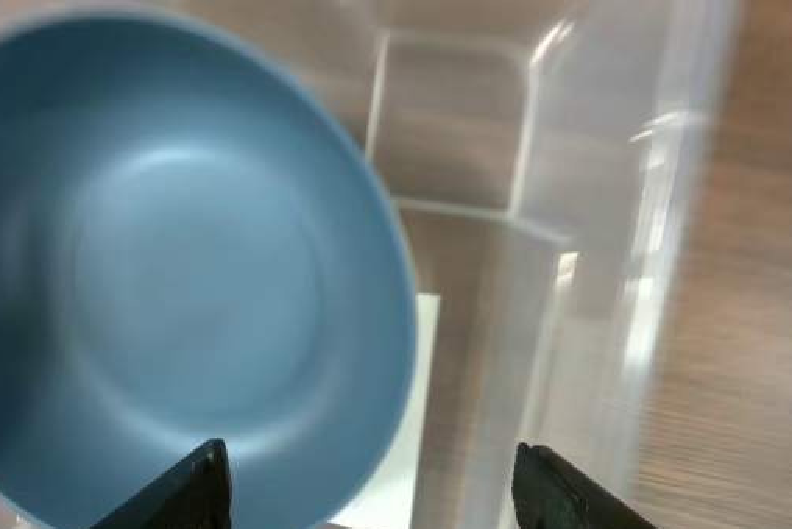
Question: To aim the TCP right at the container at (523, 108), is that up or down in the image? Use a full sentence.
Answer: In image space, the end effector points at the container after moving up.

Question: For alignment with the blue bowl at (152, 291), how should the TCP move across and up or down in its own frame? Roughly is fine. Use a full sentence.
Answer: Aligning the claw with the blue bowl at (152, 291) in the gripper frame takes 11 cm to the left and 3 cm down.

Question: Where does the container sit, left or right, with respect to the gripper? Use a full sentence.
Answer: To bring the tool in line with the container, nudge it right.

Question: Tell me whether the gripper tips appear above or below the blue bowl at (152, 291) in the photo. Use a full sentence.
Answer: The gripper tips appear below the blue bowl at (152, 291) in the photo.

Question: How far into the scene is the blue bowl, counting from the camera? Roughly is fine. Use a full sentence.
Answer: The blue bowl sits 24 cm from the camera.

